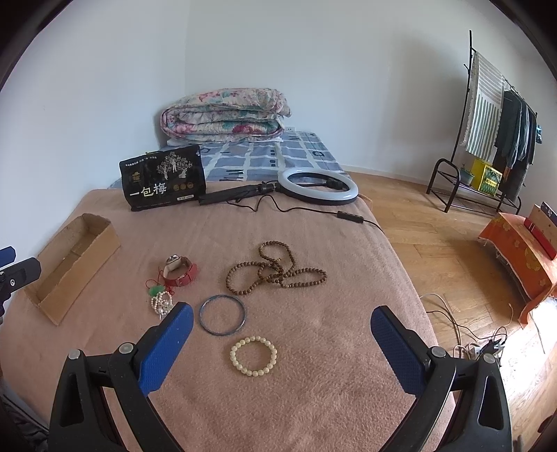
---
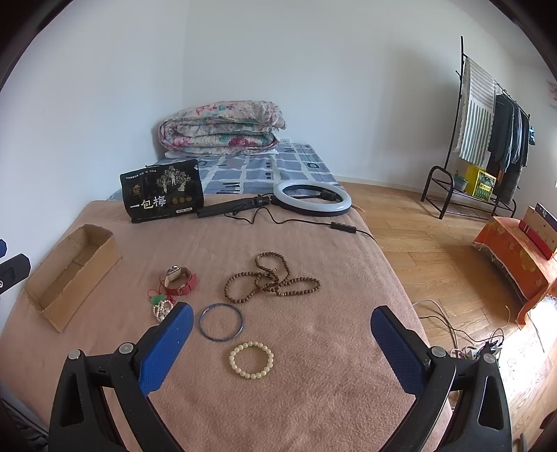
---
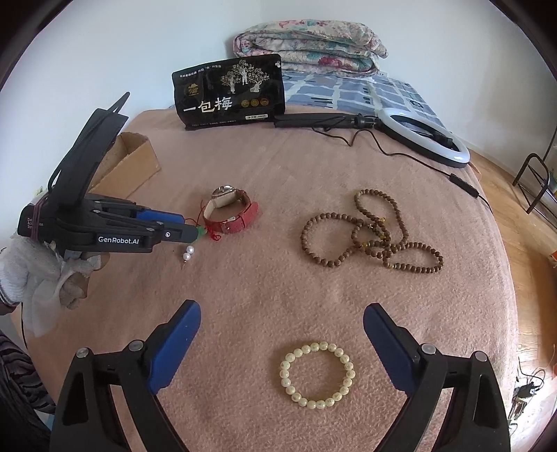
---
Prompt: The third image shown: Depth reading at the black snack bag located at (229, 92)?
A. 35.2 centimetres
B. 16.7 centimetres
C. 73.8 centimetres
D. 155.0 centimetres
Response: A

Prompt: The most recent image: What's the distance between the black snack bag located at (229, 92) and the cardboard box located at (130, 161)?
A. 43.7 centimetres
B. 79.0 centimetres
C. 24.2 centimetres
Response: C

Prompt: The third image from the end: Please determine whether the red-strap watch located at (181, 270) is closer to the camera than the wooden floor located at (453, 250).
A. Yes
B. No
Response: A

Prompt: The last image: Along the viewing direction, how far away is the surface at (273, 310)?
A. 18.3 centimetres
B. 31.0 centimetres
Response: A

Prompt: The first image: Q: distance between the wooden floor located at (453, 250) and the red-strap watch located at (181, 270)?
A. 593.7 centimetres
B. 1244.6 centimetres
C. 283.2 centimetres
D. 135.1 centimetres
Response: D

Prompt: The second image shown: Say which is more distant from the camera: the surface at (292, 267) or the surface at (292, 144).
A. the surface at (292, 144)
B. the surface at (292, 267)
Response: A

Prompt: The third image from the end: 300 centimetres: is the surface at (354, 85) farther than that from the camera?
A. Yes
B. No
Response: B

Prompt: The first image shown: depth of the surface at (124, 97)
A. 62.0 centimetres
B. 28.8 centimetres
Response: A

